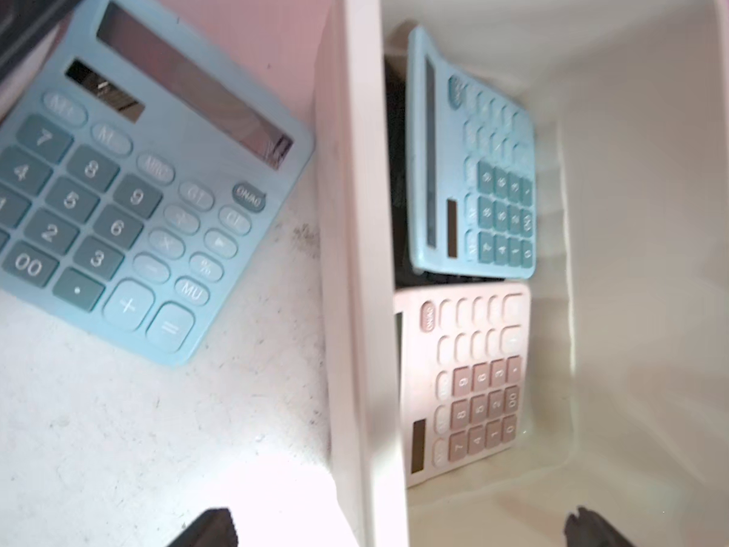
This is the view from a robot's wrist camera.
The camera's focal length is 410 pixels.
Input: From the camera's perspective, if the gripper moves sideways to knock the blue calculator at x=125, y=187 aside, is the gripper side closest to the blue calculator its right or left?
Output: Left
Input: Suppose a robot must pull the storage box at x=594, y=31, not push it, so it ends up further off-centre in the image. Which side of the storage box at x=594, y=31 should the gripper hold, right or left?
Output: Right
